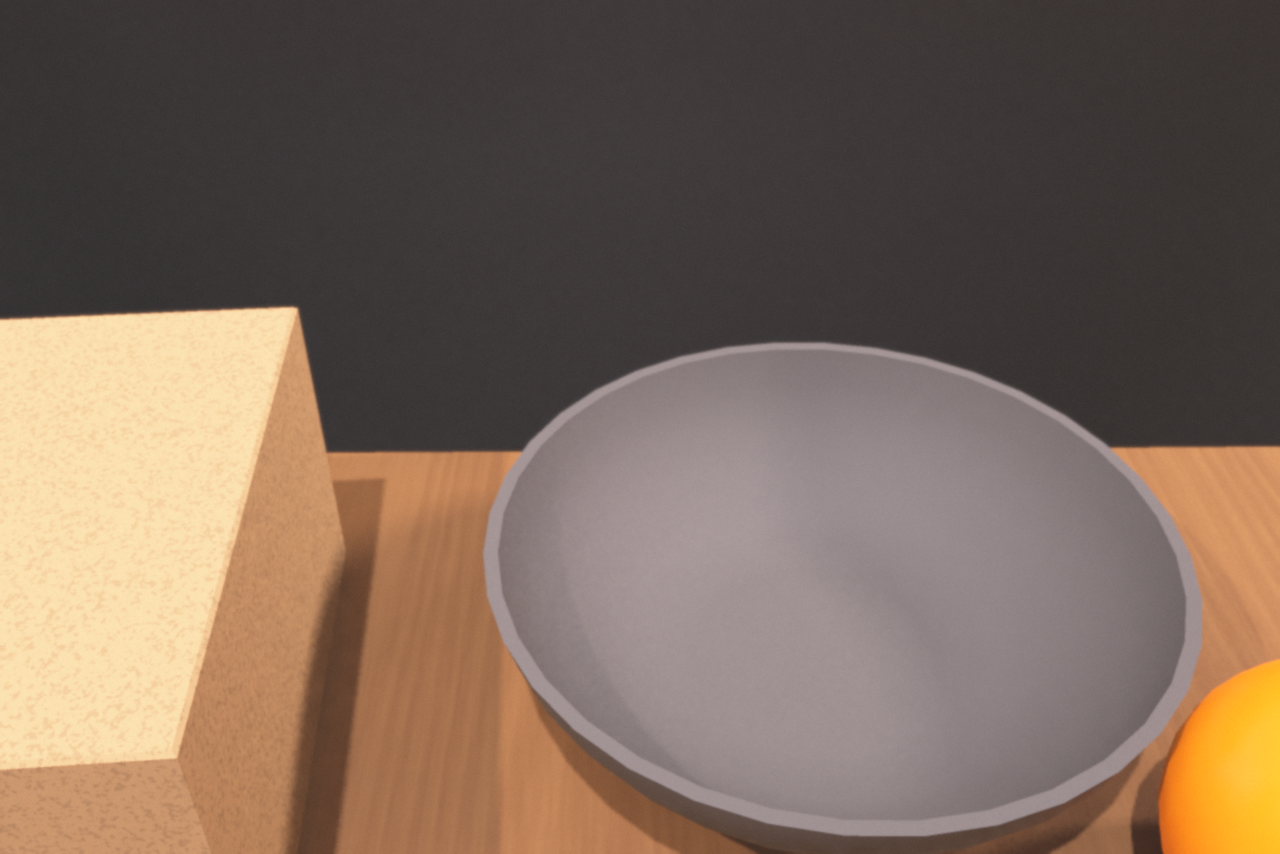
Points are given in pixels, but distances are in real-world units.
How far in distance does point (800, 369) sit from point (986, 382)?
0.046 metres

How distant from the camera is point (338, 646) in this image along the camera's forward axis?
289 millimetres

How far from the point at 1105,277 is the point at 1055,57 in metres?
0.124

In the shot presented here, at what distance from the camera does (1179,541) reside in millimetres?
257

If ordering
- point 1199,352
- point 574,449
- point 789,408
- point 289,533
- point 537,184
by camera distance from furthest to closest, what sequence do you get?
point 1199,352 → point 537,184 → point 789,408 → point 574,449 → point 289,533

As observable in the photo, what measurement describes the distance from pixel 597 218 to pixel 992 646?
0.366 m

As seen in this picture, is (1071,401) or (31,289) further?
(1071,401)

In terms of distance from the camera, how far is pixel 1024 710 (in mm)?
263

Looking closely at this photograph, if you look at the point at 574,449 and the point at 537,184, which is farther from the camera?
the point at 537,184

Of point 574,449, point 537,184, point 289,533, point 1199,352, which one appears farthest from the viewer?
point 1199,352

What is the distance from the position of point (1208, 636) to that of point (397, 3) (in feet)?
1.362

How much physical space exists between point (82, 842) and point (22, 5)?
46.6 centimetres

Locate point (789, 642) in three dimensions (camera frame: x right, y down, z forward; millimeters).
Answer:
(35, 50, 285)

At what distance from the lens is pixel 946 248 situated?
2.005 feet

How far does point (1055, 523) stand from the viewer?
0.948 feet

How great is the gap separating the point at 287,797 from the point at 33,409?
0.090m

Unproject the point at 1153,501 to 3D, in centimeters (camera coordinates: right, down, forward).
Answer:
(11.2, 1.6, 26.7)

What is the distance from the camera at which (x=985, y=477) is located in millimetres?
304

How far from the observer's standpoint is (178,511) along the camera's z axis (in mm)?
215

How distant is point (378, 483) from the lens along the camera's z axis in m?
0.337

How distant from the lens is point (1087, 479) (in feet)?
0.931

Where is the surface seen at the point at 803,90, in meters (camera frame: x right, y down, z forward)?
(0.075, -0.154, 0.561)
